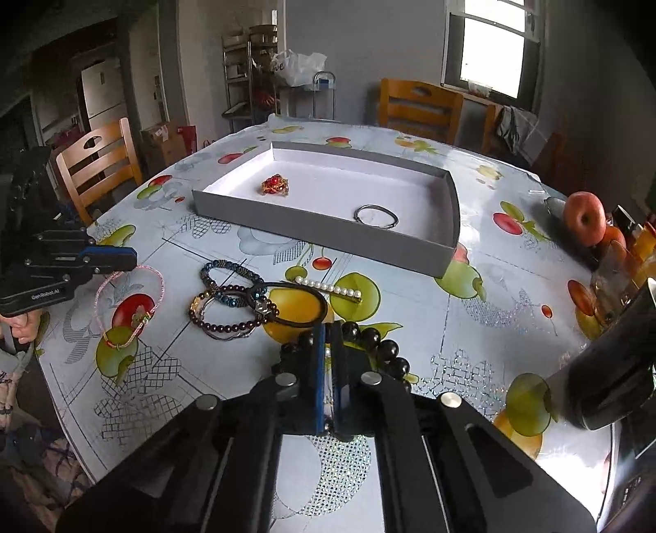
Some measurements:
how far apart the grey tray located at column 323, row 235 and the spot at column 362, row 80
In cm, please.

My estimate is 130.8 cm.

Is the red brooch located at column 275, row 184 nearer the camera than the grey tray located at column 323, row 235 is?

No.

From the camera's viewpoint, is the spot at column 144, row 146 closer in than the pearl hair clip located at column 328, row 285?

No.

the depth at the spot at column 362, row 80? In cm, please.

107.2 cm.

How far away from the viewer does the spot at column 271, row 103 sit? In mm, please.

2183 mm, roughly.

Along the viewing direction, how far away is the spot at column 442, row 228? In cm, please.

26.8 cm.

